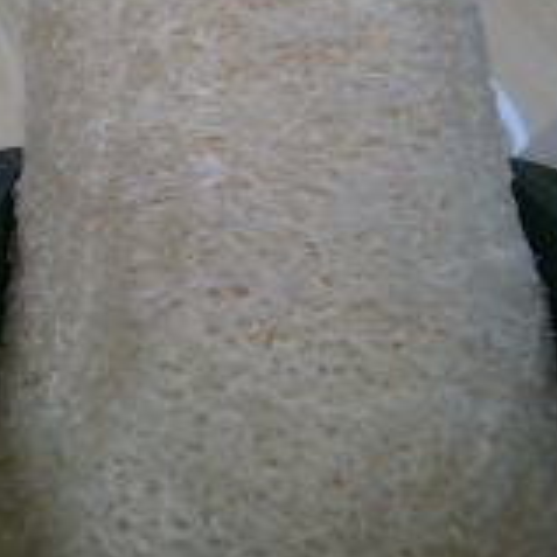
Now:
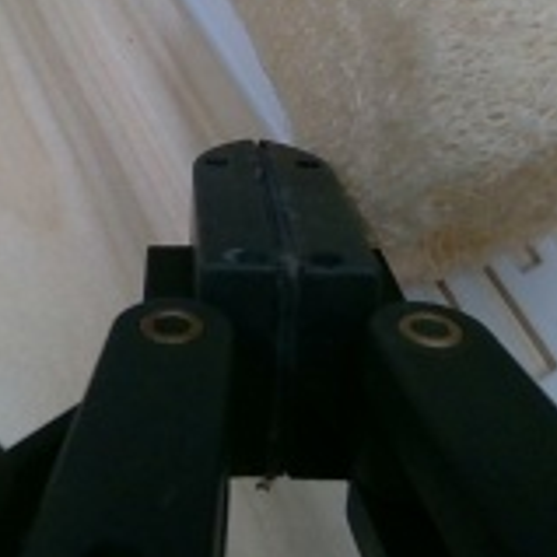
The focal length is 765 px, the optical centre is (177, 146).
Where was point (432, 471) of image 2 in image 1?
on the gripper
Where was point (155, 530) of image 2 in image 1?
on the gripper
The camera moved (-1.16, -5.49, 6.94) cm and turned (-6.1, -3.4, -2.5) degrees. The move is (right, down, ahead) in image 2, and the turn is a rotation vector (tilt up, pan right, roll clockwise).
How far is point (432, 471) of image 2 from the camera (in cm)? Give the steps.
Same point in image 1: it moves with the camera, so can't triangulate
Depth by eye ≈ 5.6 cm
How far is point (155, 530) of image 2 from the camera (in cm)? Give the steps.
Same point in image 1: it moves with the camera, so can't triangulate
Depth by eye ≈ 4.8 cm
